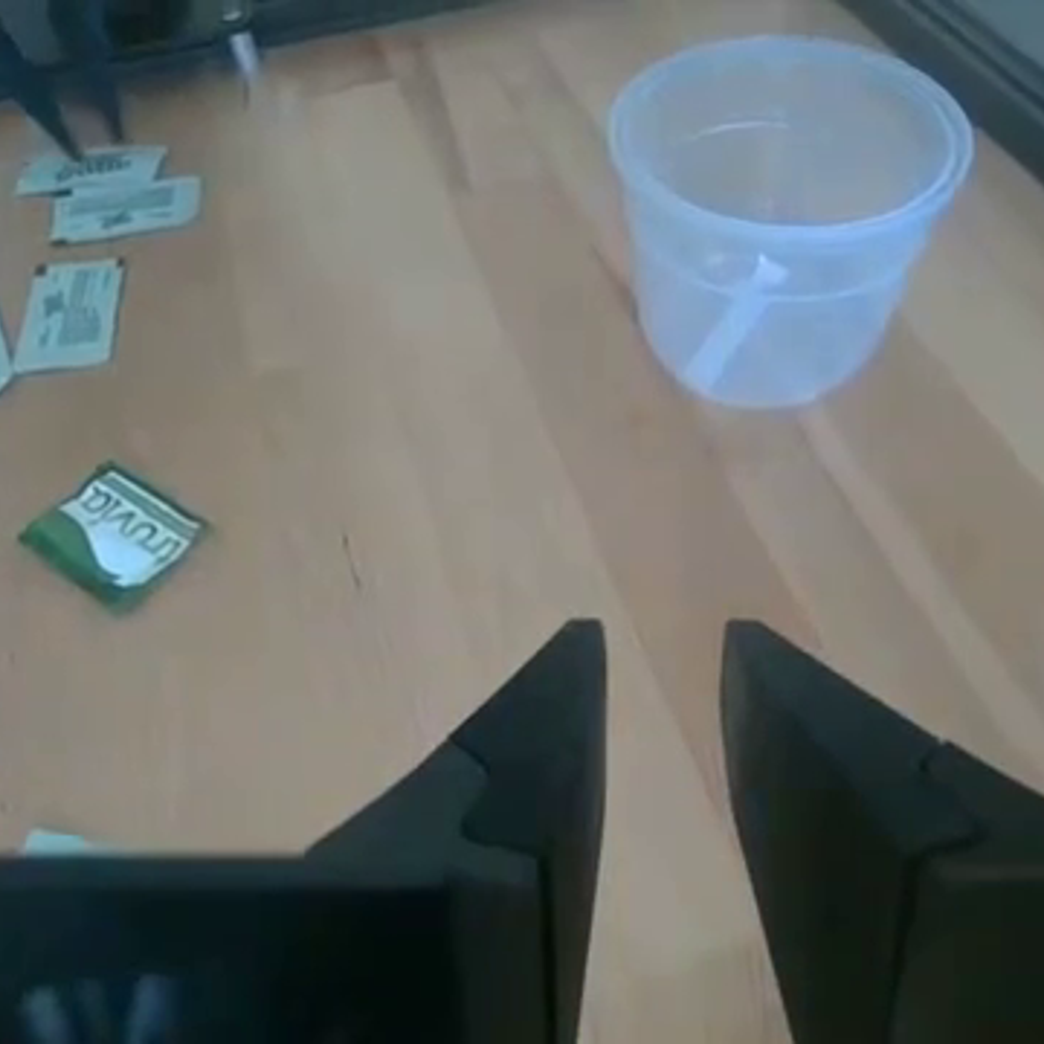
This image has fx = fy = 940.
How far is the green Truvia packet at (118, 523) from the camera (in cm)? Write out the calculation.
Physical size ≈ 3.7 cm
Endpoints: (75, 580), (147, 485)
Size in the image = sqrt((147 - 75)^2 + (580 - 485)^2) = 119 px
Depth = focal length * physical size / size in the image = 940 * 3.7 / 119 = 29.2 cm
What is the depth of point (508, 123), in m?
0.441
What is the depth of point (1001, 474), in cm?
30.5
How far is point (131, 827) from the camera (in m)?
0.244
